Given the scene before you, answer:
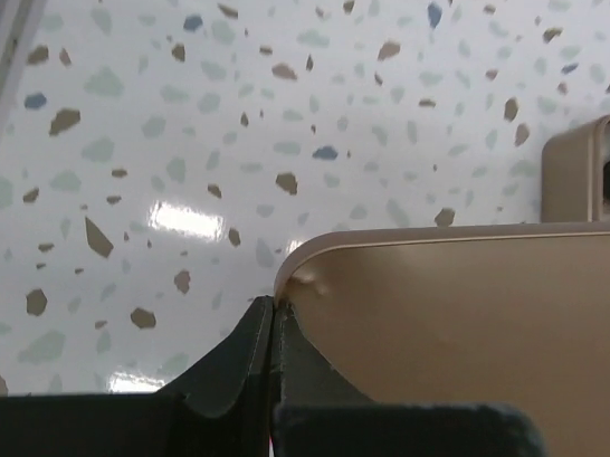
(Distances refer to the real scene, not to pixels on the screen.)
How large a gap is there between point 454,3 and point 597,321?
31.7 cm

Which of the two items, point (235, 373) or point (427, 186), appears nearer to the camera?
point (235, 373)

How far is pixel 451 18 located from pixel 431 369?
324 mm

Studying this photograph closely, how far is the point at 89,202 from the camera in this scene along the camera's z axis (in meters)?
0.316

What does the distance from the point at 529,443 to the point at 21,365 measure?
35.5cm

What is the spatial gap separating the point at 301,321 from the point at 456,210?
247mm

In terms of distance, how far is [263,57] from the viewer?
34.5cm

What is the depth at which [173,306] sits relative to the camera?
1.045ft

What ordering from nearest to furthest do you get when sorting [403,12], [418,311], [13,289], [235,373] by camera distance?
[235,373], [418,311], [13,289], [403,12]

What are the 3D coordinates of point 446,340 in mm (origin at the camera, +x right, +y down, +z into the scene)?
(49, 39, 151)

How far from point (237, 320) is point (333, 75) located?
207mm

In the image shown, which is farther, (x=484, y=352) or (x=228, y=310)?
(x=228, y=310)

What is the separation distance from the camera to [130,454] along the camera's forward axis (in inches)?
1.20

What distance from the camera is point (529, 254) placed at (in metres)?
0.139

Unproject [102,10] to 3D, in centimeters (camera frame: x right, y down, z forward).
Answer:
(-15.5, -16.7, 33.0)

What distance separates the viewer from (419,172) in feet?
1.164

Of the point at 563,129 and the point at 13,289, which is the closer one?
the point at 13,289

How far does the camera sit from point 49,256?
309 millimetres

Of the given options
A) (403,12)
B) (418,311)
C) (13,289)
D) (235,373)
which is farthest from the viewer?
(403,12)

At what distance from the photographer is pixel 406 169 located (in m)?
0.353

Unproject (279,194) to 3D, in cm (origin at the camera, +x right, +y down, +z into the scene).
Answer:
(-1.9, -2.6, 33.7)

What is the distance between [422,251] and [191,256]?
22.2 cm

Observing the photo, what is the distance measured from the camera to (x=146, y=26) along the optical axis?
1.095ft
